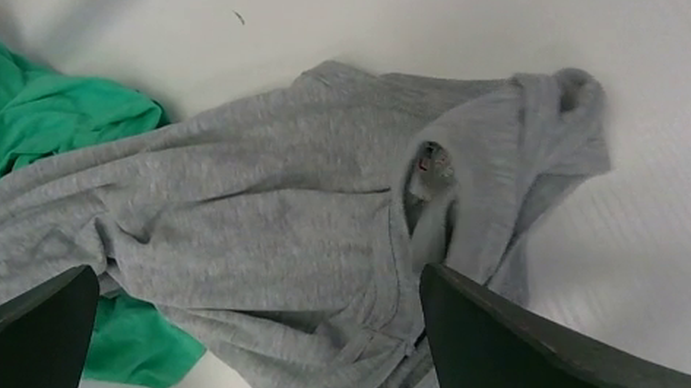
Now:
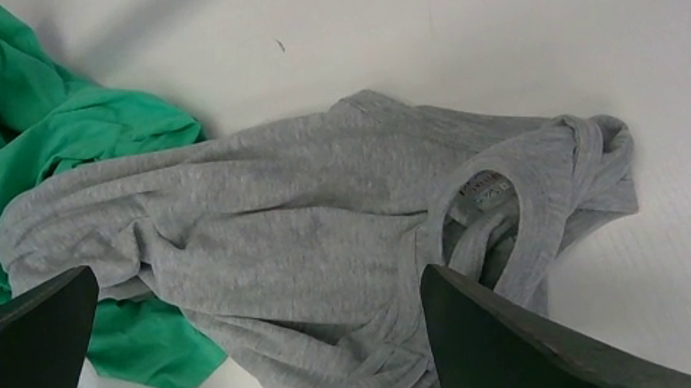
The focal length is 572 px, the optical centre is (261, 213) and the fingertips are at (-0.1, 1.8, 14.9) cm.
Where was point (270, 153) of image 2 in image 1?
[233, 135]
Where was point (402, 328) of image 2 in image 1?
[380, 312]
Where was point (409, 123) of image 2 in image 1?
[376, 94]
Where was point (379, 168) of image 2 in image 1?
[347, 143]
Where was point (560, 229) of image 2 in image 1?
[512, 198]
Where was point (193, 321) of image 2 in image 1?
[167, 316]
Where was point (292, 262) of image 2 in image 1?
[263, 249]
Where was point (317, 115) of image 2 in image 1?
[278, 92]
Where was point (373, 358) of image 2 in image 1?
[352, 344]
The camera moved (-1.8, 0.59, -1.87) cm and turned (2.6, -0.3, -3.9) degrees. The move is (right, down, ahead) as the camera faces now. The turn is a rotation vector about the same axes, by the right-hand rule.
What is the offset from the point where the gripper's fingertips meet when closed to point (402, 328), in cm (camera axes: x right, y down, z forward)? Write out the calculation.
Same point in image 1: (380, 312)
Lens distortion: small
Corrected for the turn = (380, 312) rotated by (-2.6, 0.3, 3.9) degrees = (376, 347)
Parallax in x = 376 - 402 = -26 px
Pixels from centre = 376 - 261 = 115 px
Depth = (focal length · move right - pixels from centre · move ahead) / parallax = (572 · (-1.8) - 115 · (-1.87)) / (-26) = (-1029.6 - (-215.05)) / (-26) = -814.55 / (-26) = 31.3 cm
Right of the camera = (x - centre x) · depth / focal length = (402 - 261) · 31.3 / 572 = 7.7 cm
Down from the camera = (y - centre y) · depth / focal length = (328 - 213) · 31.3 / 572 = 6.3 cm
From the fingertips = (right, down, depth) - fingertips = (7.7, 6.3, 31.3) - (-0.1, 1.8, 14.9) = (7.8, 4.5, 16.4) cm
Would the fingertips close on that exact spot? no
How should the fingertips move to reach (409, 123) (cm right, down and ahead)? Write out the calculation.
Same point in image 1: (376, 94)
Lens distortion: small
Corrected for the turn = (376, 94) rotated by (-2.6, 0.3, 3.9) degrees = (385, 129)
Parallax in x = 385 - 409 = -24 px
Pixels from centre = 385 - 261 = 124 px
Depth = (focal length · move right - pixels from centre · move ahead) / parallax = (572 · (-1.8) - 124 · (-1.87)) / (-24) = (-1029.6 - (-231.88)) / (-24) = -797.72 / (-24) = 33.2 cm
Right of the camera = (x - centre x) · depth / focal length = (409 - 261) · 33.2 / 572 = 8.6 cm
Down from the camera = (y - centre y) · depth / focal length = (123 - 213) · 33.2 / 572 = -5.2 cm
From the fingertips = (right, down, depth) - fingertips = (8.6, -5.2, 33.2) - (-0.1, 1.8, 14.9) = (8.7, -7.0, 18.3) cm
Would the fingertips close on that exact spot? no
